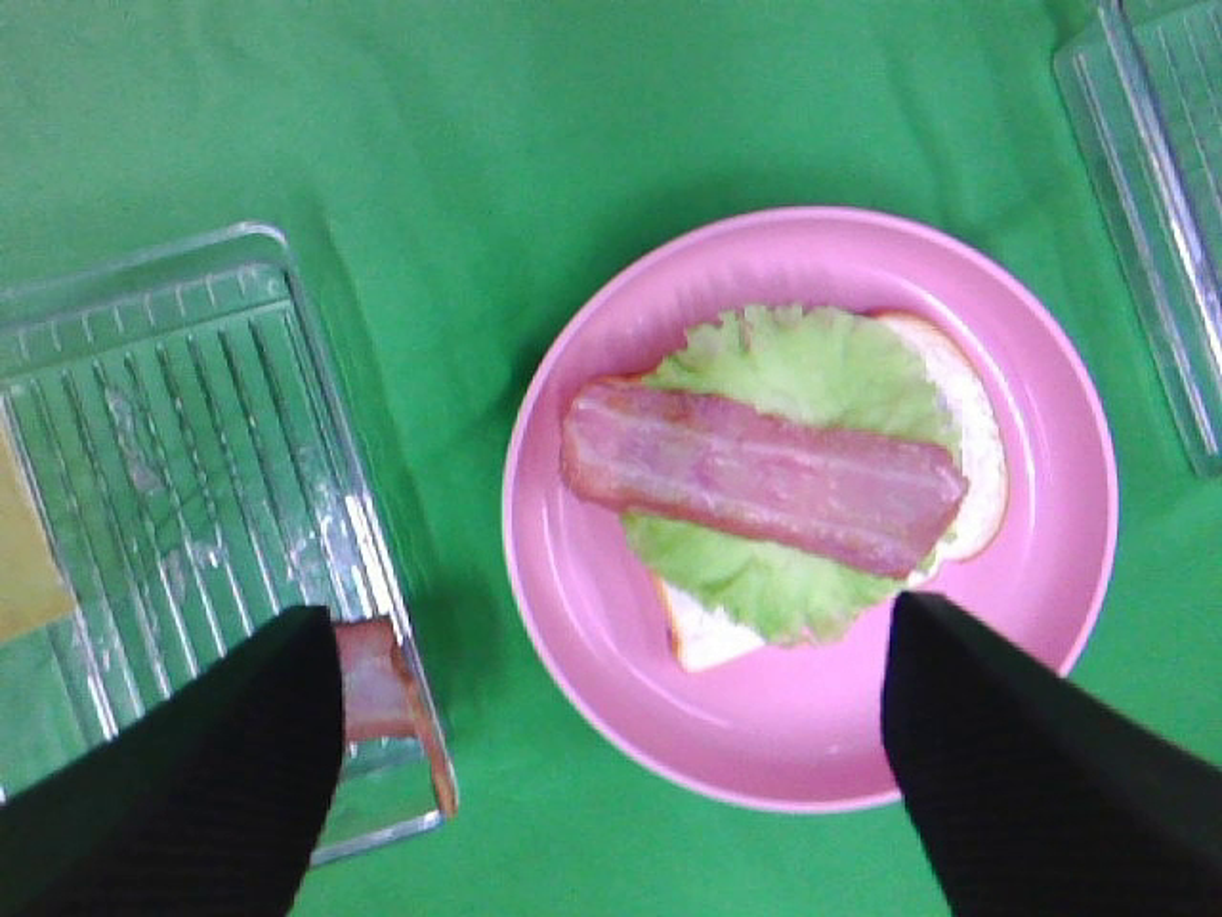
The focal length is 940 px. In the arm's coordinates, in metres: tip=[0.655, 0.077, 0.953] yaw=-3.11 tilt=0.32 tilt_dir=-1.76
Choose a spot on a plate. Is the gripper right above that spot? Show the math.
Plate: pixel (770, 730)
Going straight down, the gripper lands at: (550, 477)
Gap right in the picture: about 0.081 m
Gap up in the picture: about -0.091 m
Picture right, in the arm's axes = (cos(yaw), sin(yaw)) = (cos(-3.11), sin(-3.11)) = (-1.000, -0.032)
Picture up, in the arm's axes = (-sin(yaw), cos(yaw)) = (0.032, -1.000)
Move = gap right * picture right + gap up * picture up = 0.081 * (-1.000, -0.032) + (-0.091) * (0.032, -1.000) = (-0.084, 0.088) m
Target = tip + move = (0.655, 0.077) + (-0.084, 0.088) = (0.571, 0.165) m
Length of the move = sqrt((-0.084)^2 + 0.088^2) = 0.122 m
Lined up (within 0.02 m)? 0.122 >= 0.02, so no
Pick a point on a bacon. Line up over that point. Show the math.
Bacon: pixel (867, 501)
Going straight down, the gripper lands at: (550, 477)
Gap right in the picture: about 0.107 m
Gap up in the picture: about -0.004 m
Picture right, in the arm's axes = (cos(yaw), sin(yaw)) = (cos(-3.11), sin(-3.11)) = (-1.000, -0.032)
Picture up, in the arm's axes = (-sin(yaw), cos(yaw)) = (0.032, -1.000)
Move = gap right * picture right + gap up * picture up = 0.107 * (-1.000, -0.032) + (-0.004) * (0.032, -1.000) = (-0.107, 0.001) m
Target = tip + move = (0.655, 0.077) + (-0.107, 0.001) = (0.548, 0.078) m
Length of the move = sqrt((-0.107)^2 + 0.001^2) = 0.107 m
Lined up already (within 0.02 m)? 0.107 >= 0.02, so no
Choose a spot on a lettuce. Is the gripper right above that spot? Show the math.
Lettuce: pixel (825, 367)
Going straight down, the gripper lands at: (550, 477)
Gap right in the picture: about 0.093 m
Gap up in the picture: about 0.040 m
Picture right, in the arm's axes = (cos(yaw), sin(yaw)) = (cos(-3.11), sin(-3.11)) = (-1.000, -0.032)
Picture up, in the arm's axes = (-sin(yaw), cos(yaw)) = (0.032, -1.000)
Move = gap right * picture right + gap up * picture up = 0.093 * (-1.000, -0.032) + 0.040 * (0.032, -1.000) = (-0.092, -0.043) m
Target = tip + move = (0.655, 0.077) + (-0.092, -0.043) = (0.563, 0.034) m
Length of the move = sqrt((-0.092)^2 + (-0.043)^2) = 0.102 m
Lined up (within 0.02 m)? 0.102 >= 0.02, so no
